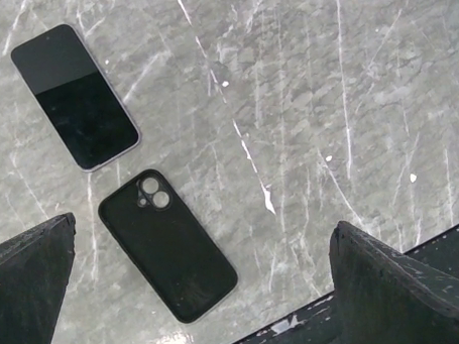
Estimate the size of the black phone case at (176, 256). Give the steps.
True span ≈ 15.3 cm
Edges: (122, 186), (214, 305)
Span in the image = sqrt((214 - 122)^2 + (305 - 186)^2) = 150 px
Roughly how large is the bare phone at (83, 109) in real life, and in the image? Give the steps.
True span ≈ 14.7 cm
Edges: (38, 37), (114, 158)
Span in the image = sqrt((114 - 38)^2 + (158 - 37)^2) = 143 px
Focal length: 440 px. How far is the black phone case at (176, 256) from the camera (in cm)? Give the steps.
Depth = focal length * true span / span in the image = 440 * 15.3 / 150 = 44.9 cm
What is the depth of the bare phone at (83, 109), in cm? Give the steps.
Depth = focal length * true span / span in the image = 440 * 14.7 / 143 = 45.2 cm
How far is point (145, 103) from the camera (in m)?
0.460
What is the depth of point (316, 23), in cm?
50.8
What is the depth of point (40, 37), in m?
0.444
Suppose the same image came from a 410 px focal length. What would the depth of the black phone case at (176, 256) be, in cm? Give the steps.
Depth = focal length * true span / span in the image = 410 * 15.3 / 150 = 41.8 cm
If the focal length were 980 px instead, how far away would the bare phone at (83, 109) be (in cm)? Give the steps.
Depth = focal length * true span / span in the image = 980 * 14.7 / 143 = 100.7 cm
